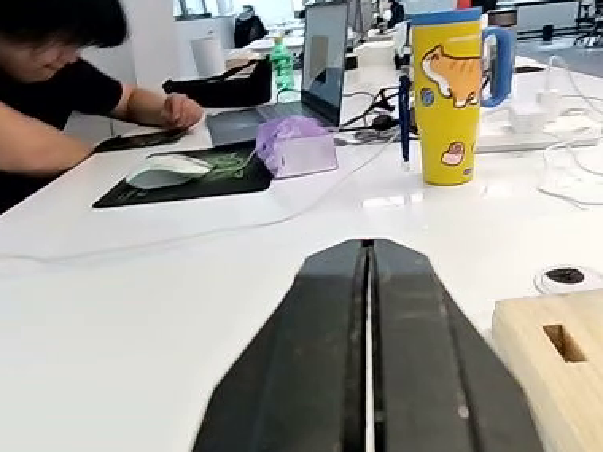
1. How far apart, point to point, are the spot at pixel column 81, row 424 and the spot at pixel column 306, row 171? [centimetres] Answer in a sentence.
The segment joining the spot at pixel column 81, row 424 and the spot at pixel column 306, row 171 has a length of 48.5 centimetres.
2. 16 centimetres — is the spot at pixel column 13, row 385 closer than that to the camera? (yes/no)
no
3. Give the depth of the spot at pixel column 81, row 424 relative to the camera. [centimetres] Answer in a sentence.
From the lens, the spot at pixel column 81, row 424 is about 31.5 centimetres away.
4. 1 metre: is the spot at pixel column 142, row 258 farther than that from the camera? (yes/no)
no
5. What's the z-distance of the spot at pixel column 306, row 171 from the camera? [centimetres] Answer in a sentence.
The range from the camera to the spot at pixel column 306, row 171 is 73.2 centimetres.
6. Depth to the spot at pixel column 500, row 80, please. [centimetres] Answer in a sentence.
The distance between the lens and the spot at pixel column 500, row 80 is 60.5 centimetres.
